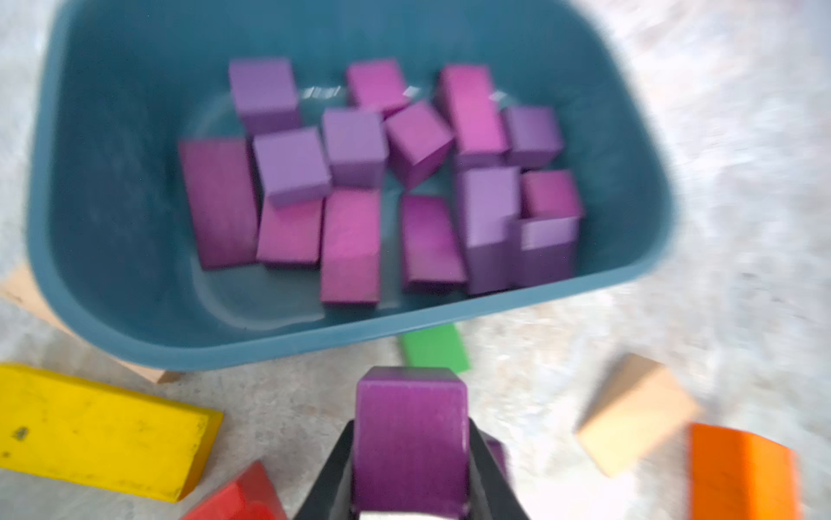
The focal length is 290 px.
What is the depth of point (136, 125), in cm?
12.6
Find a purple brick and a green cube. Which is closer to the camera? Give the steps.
Purple brick: at (411, 450), depth ≈ 7.5 cm
Green cube: at (431, 347), depth ≈ 14.2 cm
Compare the depths: 7.5 < 14.2
Answer: purple brick
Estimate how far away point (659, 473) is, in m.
0.163
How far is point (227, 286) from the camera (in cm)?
14.5
